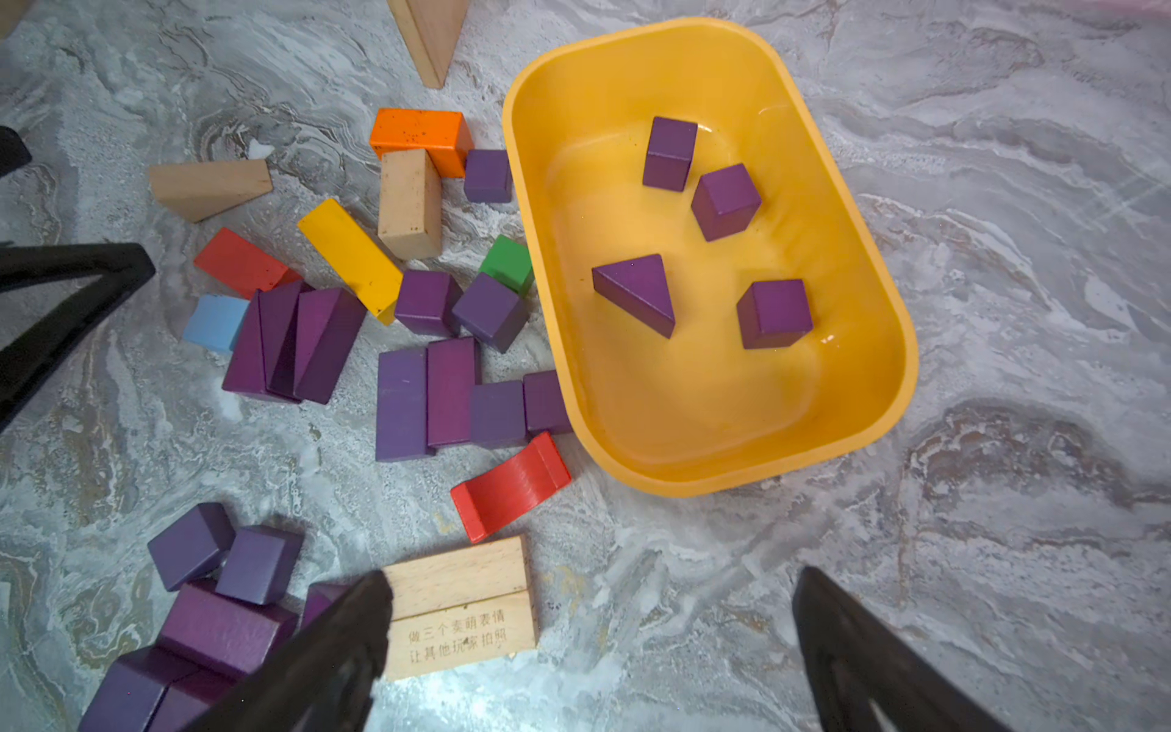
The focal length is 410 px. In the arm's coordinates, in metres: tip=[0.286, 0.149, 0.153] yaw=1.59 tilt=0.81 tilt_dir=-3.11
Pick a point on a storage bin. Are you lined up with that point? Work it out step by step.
Storage bin: pixel (526, 190)
Where the gripper would land if lowered vertically: (592, 549)
Error right in the image ≈ -0.035 m
Error up in the image ≈ 0.167 m
Image right, in the arm's axes = (cos(yaw), sin(yaw)) = (cos(1.59), sin(1.59)) = (-0.019, 1.000)
Image up, in the arm's axes = (-sin(yaw), cos(yaw)) = (-1.000, -0.019)
Move = error right × image right + error up × image up = -0.035 × (-0.019, 1.000) + 0.167 × (-1.000, -0.019) = (-0.166, -0.038) m
New position = tip + move = (0.286, 0.149) + (-0.166, -0.038) = (0.120, 0.111) m
Distance to move = √((-0.166)² + (-0.038)²) = 0.170 m
Lined up (within 0.02 m)? 0.170 ≥ 0.02, so no
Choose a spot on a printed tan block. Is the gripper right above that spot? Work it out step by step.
Printed tan block: pixel (461, 614)
Where the gripper would land if lowered vertically: (592, 549)
Error right in the image ≈ -0.067 m
Error up in the image ≈ -0.029 m
Image right, in the arm's axes = (cos(yaw), sin(yaw)) = (cos(1.59), sin(1.59)) = (-0.019, 1.000)
Image up, in the arm's axes = (-sin(yaw), cos(yaw)) = (-1.000, -0.019)
Move = error right × image right + error up × image up = -0.067 × (-0.019, 1.000) + (-0.029) × (-1.000, -0.019) = (0.030, -0.066) m
New position = tip + move = (0.286, 0.149) + (0.030, -0.066) = (0.316, 0.083) m
Distance to move = √(0.030² + (-0.066)²) = 0.072 m
Lined up (within 0.02 m)? 0.072 ≥ 0.02, so no
